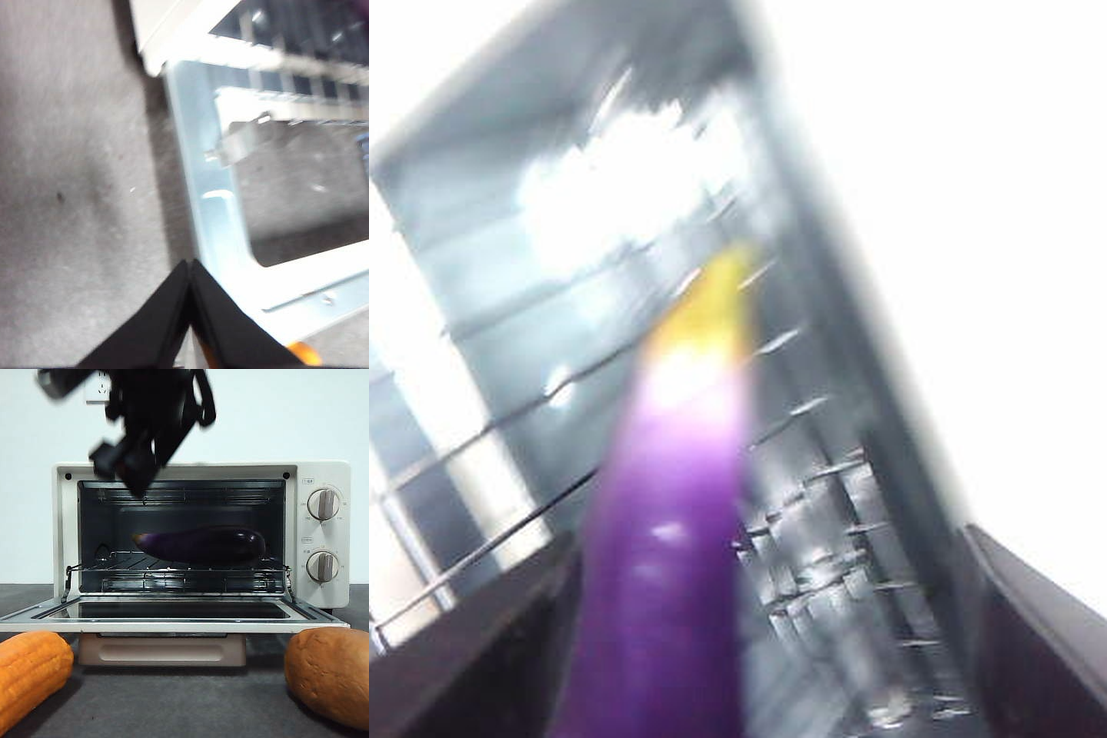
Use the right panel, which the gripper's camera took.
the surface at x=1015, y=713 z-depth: 9.7 cm
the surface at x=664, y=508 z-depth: 18.3 cm
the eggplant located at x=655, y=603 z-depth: 17.8 cm
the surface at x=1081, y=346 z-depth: 17.9 cm
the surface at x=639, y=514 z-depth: 18.3 cm
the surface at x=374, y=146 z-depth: 20.5 cm
